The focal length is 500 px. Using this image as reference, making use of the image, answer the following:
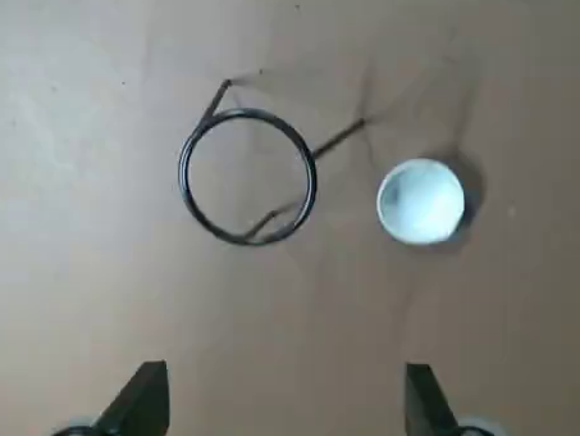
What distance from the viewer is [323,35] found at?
0.365m

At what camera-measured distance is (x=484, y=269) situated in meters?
0.402

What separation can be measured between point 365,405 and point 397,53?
0.315m

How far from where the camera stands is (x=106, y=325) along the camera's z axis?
48.4 centimetres

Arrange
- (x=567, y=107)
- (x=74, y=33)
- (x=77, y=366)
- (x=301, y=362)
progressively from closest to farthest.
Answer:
(x=567, y=107)
(x=74, y=33)
(x=301, y=362)
(x=77, y=366)

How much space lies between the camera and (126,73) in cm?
40.1

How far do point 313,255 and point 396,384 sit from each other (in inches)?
5.68

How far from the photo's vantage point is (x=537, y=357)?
16.50 inches

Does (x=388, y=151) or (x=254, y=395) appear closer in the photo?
(x=388, y=151)

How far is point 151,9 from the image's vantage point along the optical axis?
38.1 cm

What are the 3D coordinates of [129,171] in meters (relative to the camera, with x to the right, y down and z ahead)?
(-0.136, -0.040, 0.428)

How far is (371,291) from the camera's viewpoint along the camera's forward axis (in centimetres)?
42.6

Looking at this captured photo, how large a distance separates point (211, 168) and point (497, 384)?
31.3 cm

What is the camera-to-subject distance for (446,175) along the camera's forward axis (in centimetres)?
37.0

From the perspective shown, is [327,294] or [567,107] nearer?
[567,107]

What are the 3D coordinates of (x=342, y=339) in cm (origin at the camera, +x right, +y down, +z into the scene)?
(4.7, 10.8, 44.6)

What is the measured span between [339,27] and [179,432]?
0.415 m
